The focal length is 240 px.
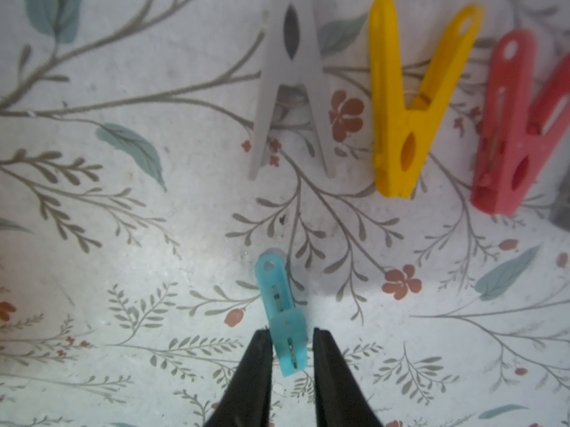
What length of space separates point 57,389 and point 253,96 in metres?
0.17

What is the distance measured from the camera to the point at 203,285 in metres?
0.11

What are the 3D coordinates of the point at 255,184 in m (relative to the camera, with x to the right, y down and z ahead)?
(-0.011, -0.010, 0.092)

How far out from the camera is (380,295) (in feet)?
0.37

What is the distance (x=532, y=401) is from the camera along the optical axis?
0.485 feet

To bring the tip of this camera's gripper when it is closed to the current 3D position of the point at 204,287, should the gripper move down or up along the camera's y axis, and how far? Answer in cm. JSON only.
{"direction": "up", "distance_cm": 1.8}

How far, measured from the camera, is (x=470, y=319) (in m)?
0.12

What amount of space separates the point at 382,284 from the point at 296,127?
0.253ft

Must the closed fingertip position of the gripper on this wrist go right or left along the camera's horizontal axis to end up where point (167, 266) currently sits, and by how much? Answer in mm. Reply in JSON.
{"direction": "left", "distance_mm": 53}

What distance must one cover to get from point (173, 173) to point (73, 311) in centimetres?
7.9

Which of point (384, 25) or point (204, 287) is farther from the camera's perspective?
point (204, 287)

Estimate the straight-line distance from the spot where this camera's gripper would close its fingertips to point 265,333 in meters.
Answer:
0.01

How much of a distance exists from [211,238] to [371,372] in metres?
0.11

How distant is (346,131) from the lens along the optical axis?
0.281ft

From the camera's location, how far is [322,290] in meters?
0.11

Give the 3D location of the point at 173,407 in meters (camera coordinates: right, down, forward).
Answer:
(-0.062, 0.101, 0.136)

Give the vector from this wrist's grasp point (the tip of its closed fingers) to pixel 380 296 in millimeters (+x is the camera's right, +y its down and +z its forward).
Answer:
(42, -12, 17)

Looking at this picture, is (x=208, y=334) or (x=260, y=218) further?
(x=208, y=334)

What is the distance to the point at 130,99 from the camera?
8.0 centimetres

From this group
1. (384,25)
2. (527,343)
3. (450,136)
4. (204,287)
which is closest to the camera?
(384,25)

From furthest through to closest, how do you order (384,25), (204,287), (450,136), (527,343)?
(527,343) > (204,287) > (450,136) > (384,25)

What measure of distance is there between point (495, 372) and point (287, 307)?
0.14 metres

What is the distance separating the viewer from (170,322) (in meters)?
0.12

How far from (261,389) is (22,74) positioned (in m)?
0.12

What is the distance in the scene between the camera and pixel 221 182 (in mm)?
91

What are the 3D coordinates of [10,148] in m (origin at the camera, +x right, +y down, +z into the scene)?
(-0.095, -0.021, 0.085)

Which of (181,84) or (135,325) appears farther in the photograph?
(135,325)
